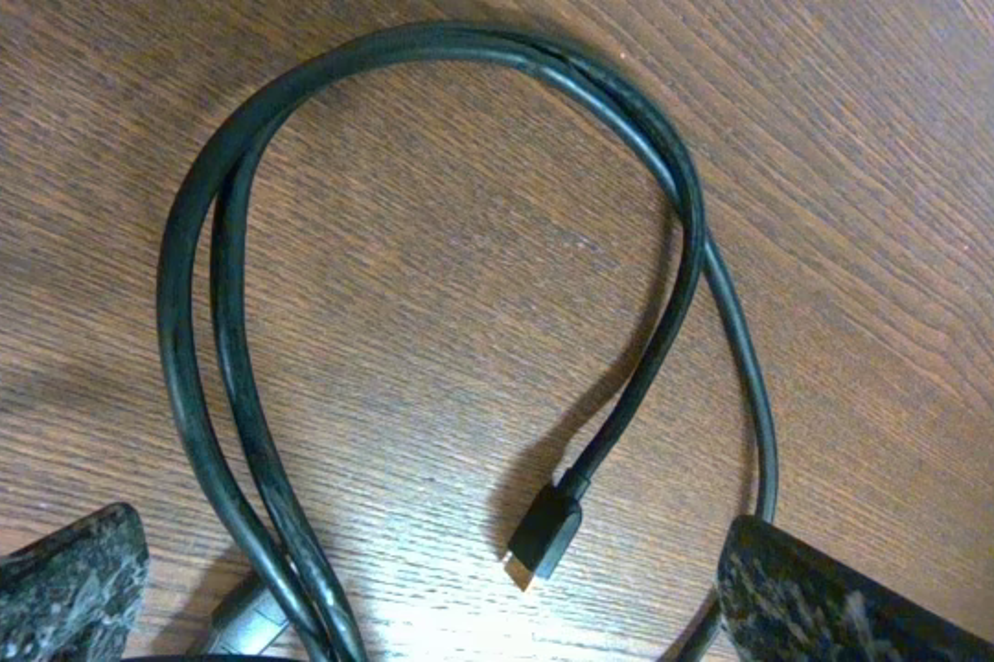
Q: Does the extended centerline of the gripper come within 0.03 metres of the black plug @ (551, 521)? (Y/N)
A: N.
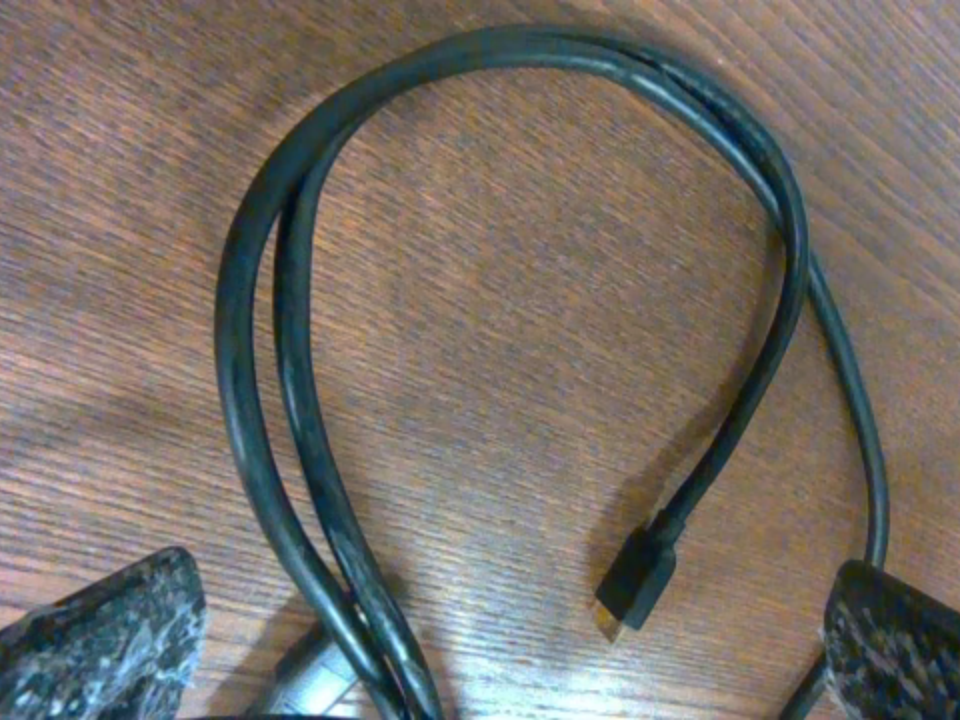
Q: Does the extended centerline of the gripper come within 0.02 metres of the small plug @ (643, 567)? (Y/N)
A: N.
